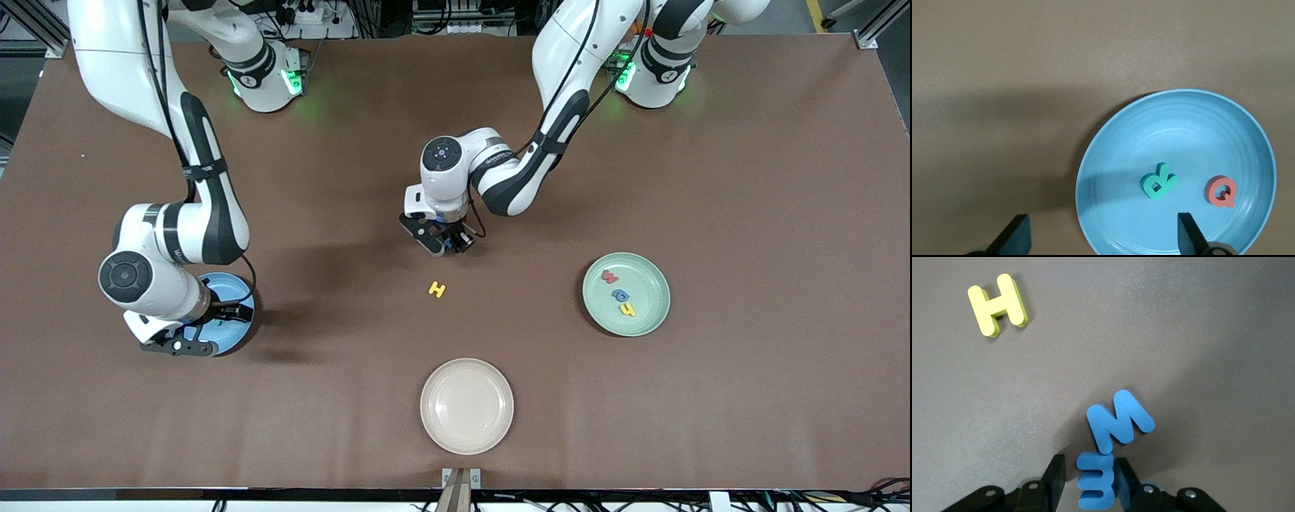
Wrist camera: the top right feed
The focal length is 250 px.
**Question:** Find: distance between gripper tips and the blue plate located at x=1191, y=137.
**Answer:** Approx. 12.8 cm

